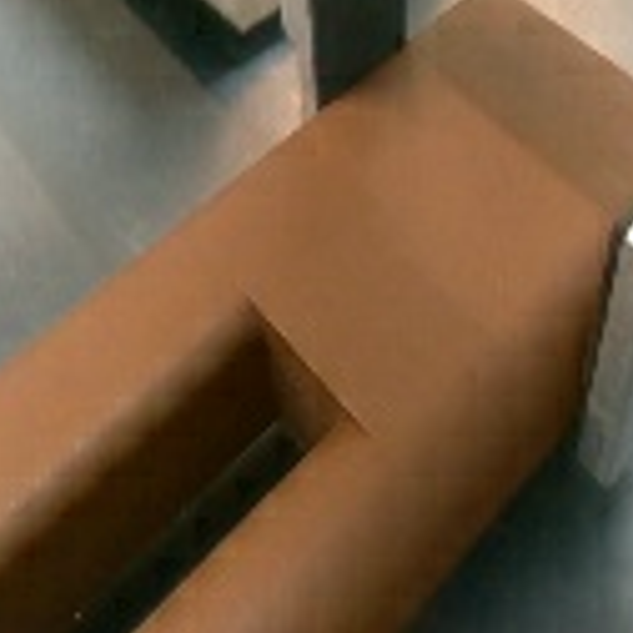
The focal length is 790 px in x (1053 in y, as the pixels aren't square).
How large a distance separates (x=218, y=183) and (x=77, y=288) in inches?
1.47

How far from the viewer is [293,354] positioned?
126 mm

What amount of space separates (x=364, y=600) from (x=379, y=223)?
0.164 feet

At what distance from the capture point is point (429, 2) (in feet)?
0.740

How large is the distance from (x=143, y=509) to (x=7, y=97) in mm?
121

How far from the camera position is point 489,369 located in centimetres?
11.9

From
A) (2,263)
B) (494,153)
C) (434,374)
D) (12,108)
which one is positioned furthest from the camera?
(12,108)

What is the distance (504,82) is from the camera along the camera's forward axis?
0.499 ft

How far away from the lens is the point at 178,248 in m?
0.139

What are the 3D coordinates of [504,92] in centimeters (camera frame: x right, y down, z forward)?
(3.6, -3.2, 15.1)

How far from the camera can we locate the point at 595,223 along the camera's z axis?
0.131 m

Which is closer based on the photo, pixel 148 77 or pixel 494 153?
pixel 494 153

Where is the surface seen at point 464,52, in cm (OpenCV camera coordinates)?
(3.0, -3.9, 15.8)

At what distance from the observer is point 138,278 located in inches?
5.35

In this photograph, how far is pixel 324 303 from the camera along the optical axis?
128 millimetres

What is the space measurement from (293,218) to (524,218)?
39mm

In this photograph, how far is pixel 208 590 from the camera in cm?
10.8

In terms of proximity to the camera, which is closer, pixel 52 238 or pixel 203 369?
pixel 203 369

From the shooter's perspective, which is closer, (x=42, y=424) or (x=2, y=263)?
(x=42, y=424)

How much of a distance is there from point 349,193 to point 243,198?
0.019 meters

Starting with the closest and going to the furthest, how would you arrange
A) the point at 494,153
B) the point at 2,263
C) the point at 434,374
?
the point at 434,374 → the point at 494,153 → the point at 2,263

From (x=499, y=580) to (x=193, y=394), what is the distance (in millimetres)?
58

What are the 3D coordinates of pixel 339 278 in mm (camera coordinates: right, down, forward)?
(4, -4, 131)
